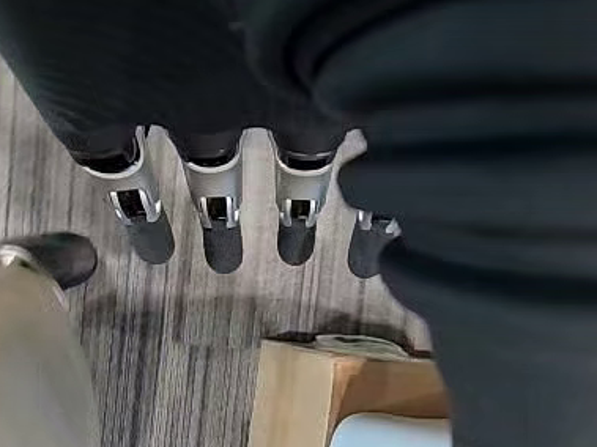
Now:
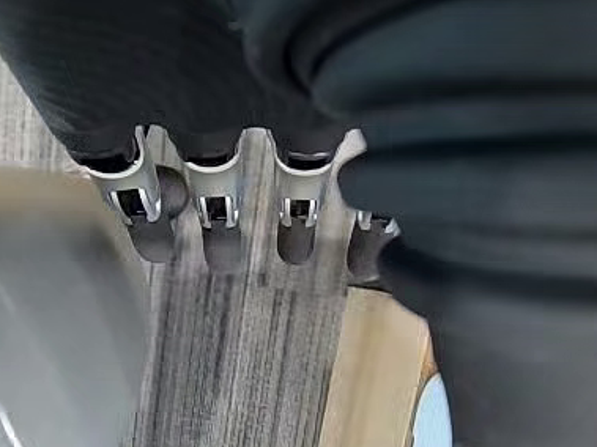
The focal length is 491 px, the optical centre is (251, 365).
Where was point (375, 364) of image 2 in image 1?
[288, 414]
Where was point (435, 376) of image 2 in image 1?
[344, 421]
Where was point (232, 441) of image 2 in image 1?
out of view
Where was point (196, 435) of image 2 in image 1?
out of view
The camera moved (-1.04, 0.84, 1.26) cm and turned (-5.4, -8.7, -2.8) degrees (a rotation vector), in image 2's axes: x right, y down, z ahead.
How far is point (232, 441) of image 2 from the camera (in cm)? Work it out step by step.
Same point in image 1: out of view, so can't triangulate
Depth by eye ≈ 62.7 cm
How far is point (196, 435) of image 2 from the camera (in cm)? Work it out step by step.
Same point in image 1: out of view, so can't triangulate
Depth by eye ≈ 61.7 cm
